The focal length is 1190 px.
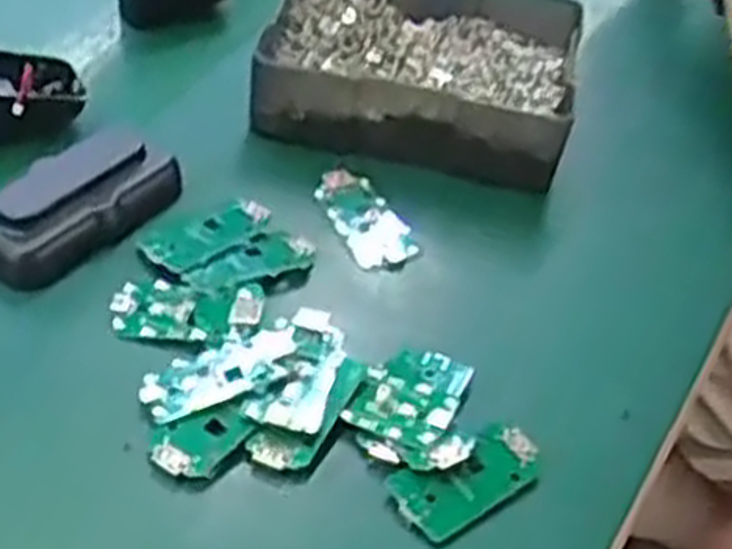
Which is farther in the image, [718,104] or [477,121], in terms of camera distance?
[718,104]

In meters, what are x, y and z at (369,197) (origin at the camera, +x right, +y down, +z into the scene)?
(0.001, -0.037, 0.596)

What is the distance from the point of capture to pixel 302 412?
473 millimetres

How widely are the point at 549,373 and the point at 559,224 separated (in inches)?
4.46

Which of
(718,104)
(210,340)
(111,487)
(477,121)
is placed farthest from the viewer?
(718,104)

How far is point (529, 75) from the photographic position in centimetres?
64.6

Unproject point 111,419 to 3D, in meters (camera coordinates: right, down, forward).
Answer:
(-0.102, 0.058, 0.470)

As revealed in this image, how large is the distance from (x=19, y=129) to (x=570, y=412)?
307mm

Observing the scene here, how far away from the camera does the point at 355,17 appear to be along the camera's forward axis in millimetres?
674

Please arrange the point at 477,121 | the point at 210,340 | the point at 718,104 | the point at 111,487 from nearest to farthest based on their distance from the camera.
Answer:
the point at 111,487 < the point at 210,340 < the point at 477,121 < the point at 718,104

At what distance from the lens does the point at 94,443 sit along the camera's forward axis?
46.2 cm

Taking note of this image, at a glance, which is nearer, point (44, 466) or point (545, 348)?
point (44, 466)

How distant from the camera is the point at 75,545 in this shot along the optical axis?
433mm

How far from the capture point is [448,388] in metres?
0.50

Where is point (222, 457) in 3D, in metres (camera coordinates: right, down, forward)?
(-0.056, 0.072, 0.460)

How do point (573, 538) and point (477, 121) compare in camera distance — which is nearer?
point (573, 538)

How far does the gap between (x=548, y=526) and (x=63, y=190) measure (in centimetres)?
25.9

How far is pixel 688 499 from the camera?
0.98 m

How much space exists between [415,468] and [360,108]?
213mm

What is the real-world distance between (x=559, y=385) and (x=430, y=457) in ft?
0.27

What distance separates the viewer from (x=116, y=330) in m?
0.51

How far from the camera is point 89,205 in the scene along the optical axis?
0.54m
